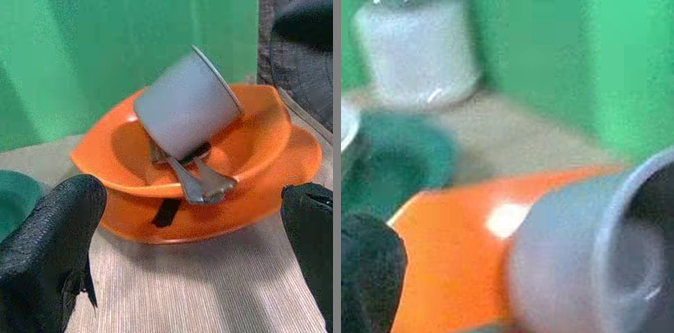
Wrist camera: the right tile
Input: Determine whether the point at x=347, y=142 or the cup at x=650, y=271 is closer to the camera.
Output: the cup at x=650, y=271
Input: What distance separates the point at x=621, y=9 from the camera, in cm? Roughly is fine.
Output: around 37 cm
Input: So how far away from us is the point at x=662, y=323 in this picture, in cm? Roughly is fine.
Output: around 23 cm
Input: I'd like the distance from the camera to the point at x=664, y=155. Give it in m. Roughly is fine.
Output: around 0.18 m
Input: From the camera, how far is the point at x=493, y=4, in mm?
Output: around 520 mm
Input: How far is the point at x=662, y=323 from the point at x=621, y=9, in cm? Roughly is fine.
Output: around 22 cm
